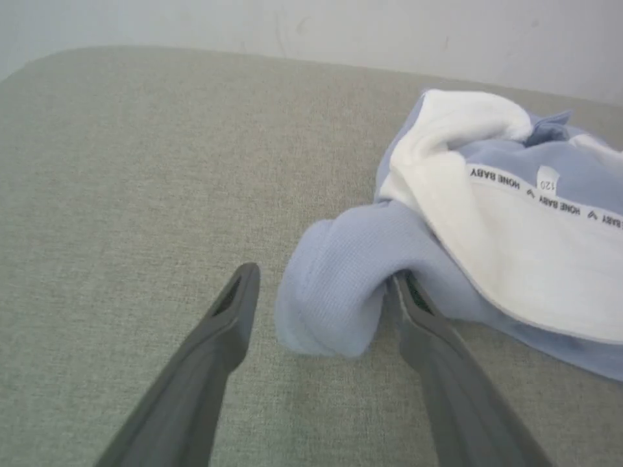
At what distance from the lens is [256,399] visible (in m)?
0.141

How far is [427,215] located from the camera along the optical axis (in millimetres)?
123

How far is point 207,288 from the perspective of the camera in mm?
169

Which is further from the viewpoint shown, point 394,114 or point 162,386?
point 394,114

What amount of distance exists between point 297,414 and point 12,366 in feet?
0.439

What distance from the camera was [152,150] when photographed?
0.779ft

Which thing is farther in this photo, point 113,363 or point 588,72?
point 588,72

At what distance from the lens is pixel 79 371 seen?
147mm

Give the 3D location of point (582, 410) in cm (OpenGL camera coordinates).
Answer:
(13.4, -8.7, -13.9)

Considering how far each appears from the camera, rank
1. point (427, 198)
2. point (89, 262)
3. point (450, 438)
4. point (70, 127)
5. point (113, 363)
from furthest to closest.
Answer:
1. point (70, 127)
2. point (89, 262)
3. point (113, 363)
4. point (427, 198)
5. point (450, 438)

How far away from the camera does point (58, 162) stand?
23.1 cm

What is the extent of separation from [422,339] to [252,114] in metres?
0.244

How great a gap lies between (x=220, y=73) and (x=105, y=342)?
27.2cm

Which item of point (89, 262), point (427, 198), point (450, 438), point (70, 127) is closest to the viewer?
point (450, 438)

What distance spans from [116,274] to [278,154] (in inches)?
5.03

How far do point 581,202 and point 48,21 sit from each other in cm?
74.4

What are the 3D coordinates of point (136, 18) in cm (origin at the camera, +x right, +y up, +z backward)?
(-26.9, 33.2, -51.0)

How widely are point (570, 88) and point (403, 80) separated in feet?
1.297

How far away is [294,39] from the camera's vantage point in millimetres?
510

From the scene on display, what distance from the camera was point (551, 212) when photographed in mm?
145

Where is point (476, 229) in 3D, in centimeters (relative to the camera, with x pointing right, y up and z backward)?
(6.6, 0.2, -12.4)

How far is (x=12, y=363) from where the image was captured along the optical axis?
149 mm

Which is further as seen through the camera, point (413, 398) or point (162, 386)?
point (413, 398)
